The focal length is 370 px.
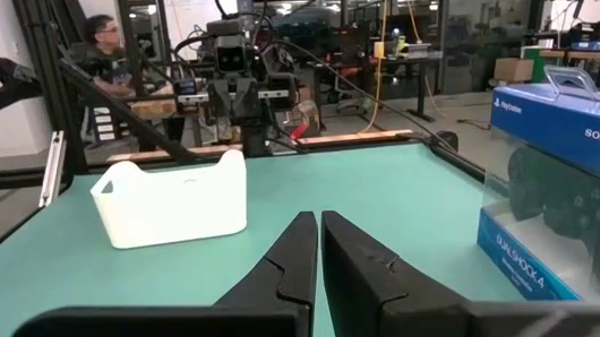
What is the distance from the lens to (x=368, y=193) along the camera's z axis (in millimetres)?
578

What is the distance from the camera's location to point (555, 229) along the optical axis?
308 millimetres

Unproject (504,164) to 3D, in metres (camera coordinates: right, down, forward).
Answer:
(0.207, -0.004, 0.378)

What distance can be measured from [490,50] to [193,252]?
5288 millimetres

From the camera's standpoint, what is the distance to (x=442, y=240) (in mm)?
444

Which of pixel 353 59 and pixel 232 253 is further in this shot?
pixel 353 59

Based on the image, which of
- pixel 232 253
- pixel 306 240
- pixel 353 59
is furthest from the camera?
pixel 353 59

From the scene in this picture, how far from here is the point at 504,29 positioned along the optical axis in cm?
468.9

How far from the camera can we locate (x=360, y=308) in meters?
0.071

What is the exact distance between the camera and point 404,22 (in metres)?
4.416

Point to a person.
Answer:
(105,37)

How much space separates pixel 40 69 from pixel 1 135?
380.9 centimetres

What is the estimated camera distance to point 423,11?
440.6 cm

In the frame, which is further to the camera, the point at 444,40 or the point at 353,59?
the point at 444,40

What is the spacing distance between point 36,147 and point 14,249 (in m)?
3.895

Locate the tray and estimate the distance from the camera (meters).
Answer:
(171, 204), 0.448 meters

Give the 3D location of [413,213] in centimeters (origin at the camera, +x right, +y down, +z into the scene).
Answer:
(15.7, 6.2, 51.3)

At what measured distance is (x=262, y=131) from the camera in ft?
2.419

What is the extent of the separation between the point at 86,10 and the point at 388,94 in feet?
11.012
